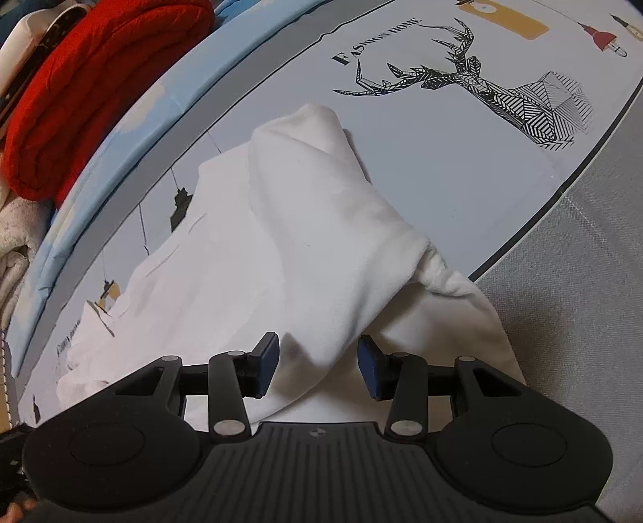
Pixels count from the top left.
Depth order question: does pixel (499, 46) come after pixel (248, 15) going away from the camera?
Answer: no
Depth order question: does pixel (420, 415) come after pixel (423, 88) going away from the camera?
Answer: no
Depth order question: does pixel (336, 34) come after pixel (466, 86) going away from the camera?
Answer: yes
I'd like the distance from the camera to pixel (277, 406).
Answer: 15.4 centimeters
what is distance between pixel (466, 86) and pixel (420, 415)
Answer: 26.1 centimeters
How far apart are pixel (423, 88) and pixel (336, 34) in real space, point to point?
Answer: 16.4 centimeters
